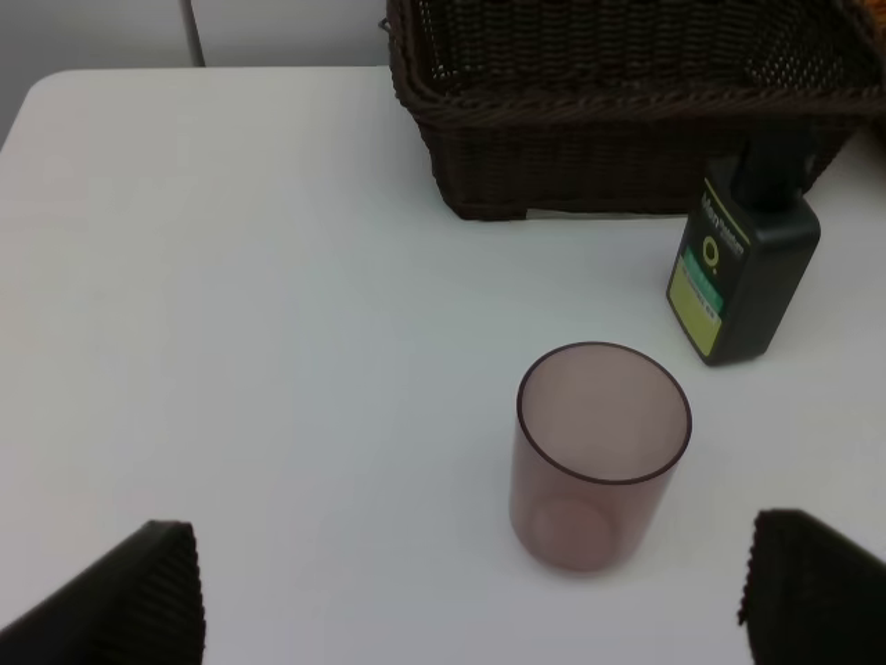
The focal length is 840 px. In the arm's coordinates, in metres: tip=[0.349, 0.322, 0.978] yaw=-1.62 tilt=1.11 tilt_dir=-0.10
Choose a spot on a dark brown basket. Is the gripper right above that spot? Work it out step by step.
Dark brown basket: at (623, 112)
Going straight down, the gripper lands: below the picture
Gap right in the picture ≈ 0.106 m
Gap up in the picture ≈ 0.329 m
Picture right, in the arm's axes = (cos(yaw), sin(yaw)) = (cos(-1.62), sin(-1.62)) = (-0.049, -0.999)
Picture up, in the arm's axes = (-sin(yaw), cos(yaw)) = (0.999, -0.049)
Move = gap right × picture right + gap up × picture up = 0.106 × (-0.049, -0.999) + 0.329 × (0.999, -0.049) = (0.323, -0.122) m
Target = tip + move = (0.349, 0.322) + (0.323, -0.122) = (0.672, 0.200) m
Distance to move = √(0.323² + (-0.122)²) = 0.345 m
Lined up (within 0.02 m)? 0.345 ≥ 0.02, so no
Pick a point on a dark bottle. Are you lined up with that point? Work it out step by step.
Dark bottle: at (741, 270)
Going straight down, the gripper lands: below the picture
Gap right in the picture ≈ 0.153 m
Gap up in the picture ≈ 0.228 m
Picture right, in the arm's axes = (cos(yaw), sin(yaw)) = (cos(-1.62), sin(-1.62)) = (-0.049, -0.999)
Picture up, in the arm's axes = (-sin(yaw), cos(yaw)) = (0.999, -0.049)
Move = gap right × picture right + gap up × picture up = 0.153 × (-0.049, -0.999) + 0.228 × (0.999, -0.049) = (0.220, -0.164) m
Target = tip + move = (0.349, 0.322) + (0.220, -0.164) = (0.569, 0.158) m
Distance to move = √(0.220² + (-0.164)²) = 0.274 m
Lined up (within 0.02 m)? 0.274 ≥ 0.02, so no
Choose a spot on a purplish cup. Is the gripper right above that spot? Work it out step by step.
Purplish cup: at (602, 459)
Going straight down, the gripper lands: below the picture
Gap right in the picture ≈ 0.090 m
Gap up in the picture ≈ 0.155 m
Picture right, in the arm's axes = (cos(yaw), sin(yaw)) = (cos(-1.62), sin(-1.62)) = (-0.049, -0.999)
Picture up, in the arm's axes = (-sin(yaw), cos(yaw)) = (0.999, -0.049)
Move = gap right × picture right + gap up × picture up = 0.090 × (-0.049, -0.999) + 0.155 × (0.999, -0.049) = (0.150, -0.098) m
Target = tip + move = (0.349, 0.322) + (0.150, -0.098) = (0.499, 0.224) m
Distance to move = √(0.150² + (-0.098)²) = 0.179 m
Lined up (within 0.02 m)? 0.179 ≥ 0.02, so no
